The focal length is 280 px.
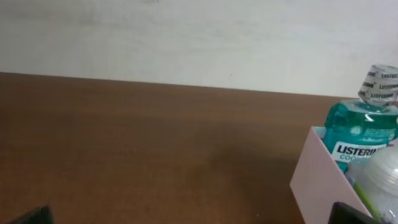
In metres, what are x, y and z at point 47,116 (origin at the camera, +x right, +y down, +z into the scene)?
(-0.248, 0.008, 0.454)

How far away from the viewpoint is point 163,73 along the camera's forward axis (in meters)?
0.618

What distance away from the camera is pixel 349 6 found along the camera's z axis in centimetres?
57.4

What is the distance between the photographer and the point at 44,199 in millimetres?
304

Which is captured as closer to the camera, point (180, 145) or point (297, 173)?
point (297, 173)

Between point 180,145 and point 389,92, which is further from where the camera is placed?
point 180,145

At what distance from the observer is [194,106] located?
0.547m

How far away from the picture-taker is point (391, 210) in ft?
0.697

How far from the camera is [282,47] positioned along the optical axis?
23.89 inches

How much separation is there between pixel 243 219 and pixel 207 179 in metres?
0.073

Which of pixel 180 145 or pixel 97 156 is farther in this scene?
pixel 180 145

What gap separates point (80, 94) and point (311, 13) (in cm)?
48.8

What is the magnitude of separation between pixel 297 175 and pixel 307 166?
1.10 inches

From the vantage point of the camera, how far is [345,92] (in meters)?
0.670

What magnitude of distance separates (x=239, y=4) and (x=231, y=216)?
0.411 metres

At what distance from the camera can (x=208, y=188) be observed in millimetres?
351

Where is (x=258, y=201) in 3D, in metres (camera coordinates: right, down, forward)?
(0.072, 0.109, 0.340)
